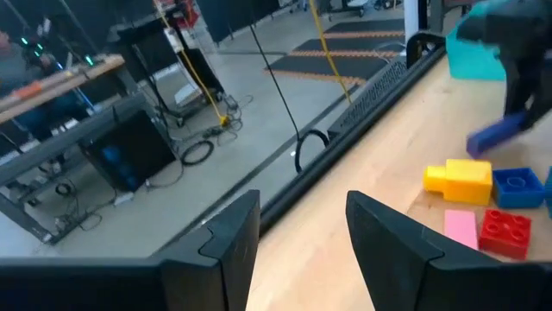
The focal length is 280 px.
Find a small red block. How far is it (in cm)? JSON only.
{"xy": [504, 237], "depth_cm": 22.5}
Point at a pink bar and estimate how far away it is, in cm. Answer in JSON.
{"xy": [461, 230], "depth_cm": 24.2}
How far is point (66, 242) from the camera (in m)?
1.89
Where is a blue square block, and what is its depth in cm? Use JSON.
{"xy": [518, 186], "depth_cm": 25.6}
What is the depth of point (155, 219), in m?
1.77
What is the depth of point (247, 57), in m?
4.01
